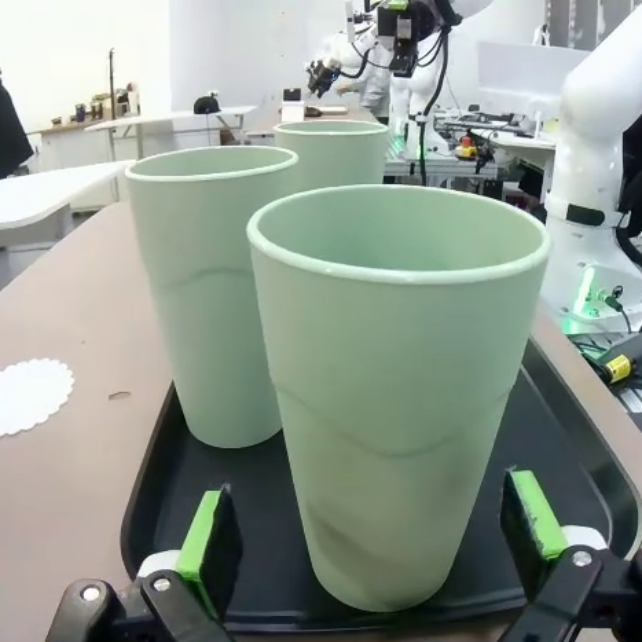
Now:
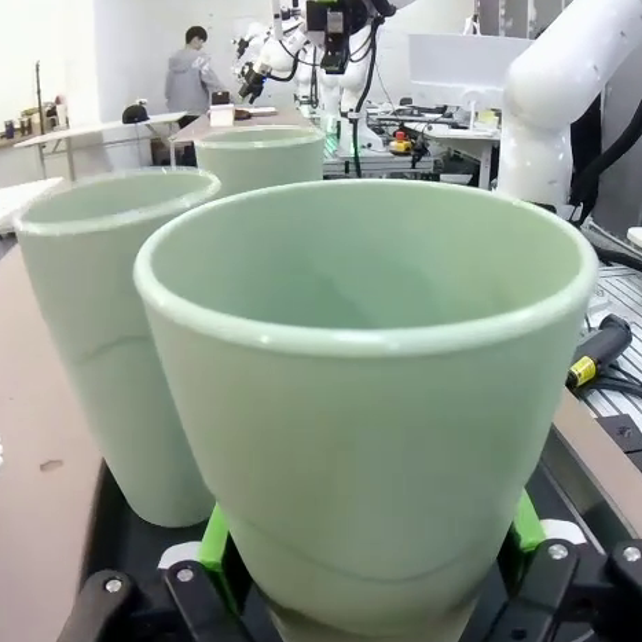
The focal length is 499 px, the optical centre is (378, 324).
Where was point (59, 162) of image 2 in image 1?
[129, 147]
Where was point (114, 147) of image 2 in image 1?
[184, 136]
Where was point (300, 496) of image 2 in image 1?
[336, 321]
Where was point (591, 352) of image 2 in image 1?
[628, 352]
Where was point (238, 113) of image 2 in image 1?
[309, 110]
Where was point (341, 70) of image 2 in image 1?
[408, 74]
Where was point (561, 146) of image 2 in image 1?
[613, 156]
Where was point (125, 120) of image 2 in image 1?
[197, 110]
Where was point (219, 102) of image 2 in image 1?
[290, 98]
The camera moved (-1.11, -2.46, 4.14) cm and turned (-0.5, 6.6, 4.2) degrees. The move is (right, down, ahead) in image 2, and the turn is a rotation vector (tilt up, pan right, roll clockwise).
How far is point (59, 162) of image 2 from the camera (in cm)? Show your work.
Match in image 1: (129, 147)
Lens distortion: too large to triangulate
Estimated depth ≈ 304.5 cm
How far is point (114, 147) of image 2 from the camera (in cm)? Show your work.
Match in image 1: (184, 136)
Lens distortion: too large to triangulate
Estimated depth ≈ 322.1 cm
